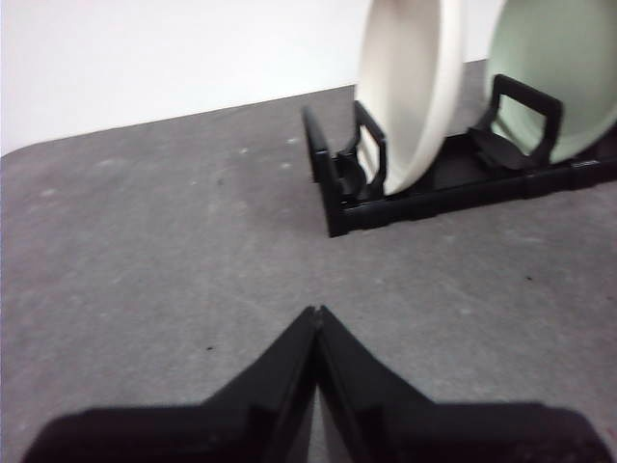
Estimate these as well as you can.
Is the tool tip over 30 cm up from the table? No.
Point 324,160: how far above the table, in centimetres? 6.9
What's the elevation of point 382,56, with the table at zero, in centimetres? 10.3
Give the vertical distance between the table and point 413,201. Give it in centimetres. 1.8
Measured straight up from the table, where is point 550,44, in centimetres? 9.9
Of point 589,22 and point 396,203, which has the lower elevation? point 396,203
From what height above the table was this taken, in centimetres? 21.2
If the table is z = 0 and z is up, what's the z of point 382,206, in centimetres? 1.9
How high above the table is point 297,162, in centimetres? 0.0
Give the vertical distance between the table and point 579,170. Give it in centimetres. 1.9
